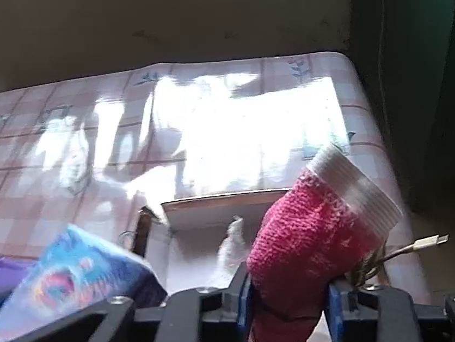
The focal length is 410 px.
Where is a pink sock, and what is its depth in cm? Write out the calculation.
Position in the image: (334, 215)
Edge pixels: (263, 221), (334, 277)
Span in pixels = √((334 - 263)² + (277 - 221)²) = 90 px
Actual span ≈ 2.8 cm
Depth = focal length · actual span / span in pixels = 410 · 2.8 / 90 = 12.8 cm
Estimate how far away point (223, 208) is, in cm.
34.9
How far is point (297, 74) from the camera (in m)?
0.535
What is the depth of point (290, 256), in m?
0.116
